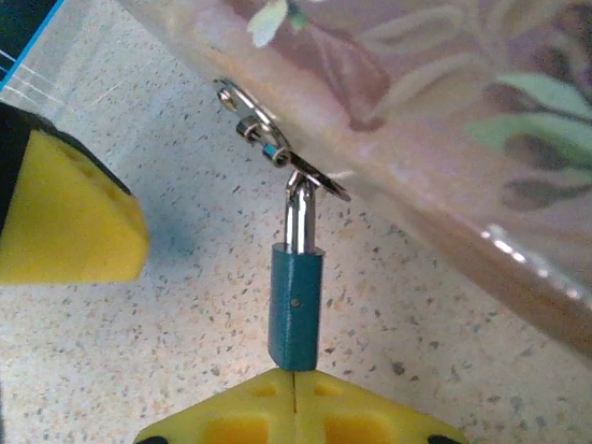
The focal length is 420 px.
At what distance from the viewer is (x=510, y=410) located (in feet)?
0.327

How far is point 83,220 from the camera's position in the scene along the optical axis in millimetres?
141

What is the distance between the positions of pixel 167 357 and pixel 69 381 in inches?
2.85

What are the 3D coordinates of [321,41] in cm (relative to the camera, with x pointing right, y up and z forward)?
(0.4, 2.7, 6.5)

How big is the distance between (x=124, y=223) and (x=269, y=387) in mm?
84

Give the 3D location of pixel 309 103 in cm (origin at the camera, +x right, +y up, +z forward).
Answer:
(0.2, 1.8, 6.4)

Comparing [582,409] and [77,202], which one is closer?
[582,409]

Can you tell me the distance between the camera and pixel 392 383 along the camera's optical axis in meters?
0.118

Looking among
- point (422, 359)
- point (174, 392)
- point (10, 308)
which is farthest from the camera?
point (10, 308)

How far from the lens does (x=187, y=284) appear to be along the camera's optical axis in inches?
7.16

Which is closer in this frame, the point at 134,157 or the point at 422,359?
the point at 422,359

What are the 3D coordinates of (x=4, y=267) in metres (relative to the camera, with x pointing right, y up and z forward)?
(-0.102, -0.016, 0.144)

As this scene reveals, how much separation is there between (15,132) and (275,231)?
99 mm

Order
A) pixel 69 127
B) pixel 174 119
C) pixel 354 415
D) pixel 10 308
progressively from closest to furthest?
pixel 354 415 < pixel 174 119 < pixel 10 308 < pixel 69 127

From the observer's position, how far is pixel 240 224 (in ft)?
0.583

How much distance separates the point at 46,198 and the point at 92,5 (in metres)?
0.366

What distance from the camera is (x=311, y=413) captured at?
70mm

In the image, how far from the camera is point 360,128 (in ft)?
0.193

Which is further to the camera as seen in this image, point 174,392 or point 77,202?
point 174,392

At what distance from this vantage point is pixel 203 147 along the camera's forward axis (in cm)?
21.4

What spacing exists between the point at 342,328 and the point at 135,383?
101mm

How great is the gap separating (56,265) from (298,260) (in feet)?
0.327

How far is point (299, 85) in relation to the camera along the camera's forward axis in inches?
2.57
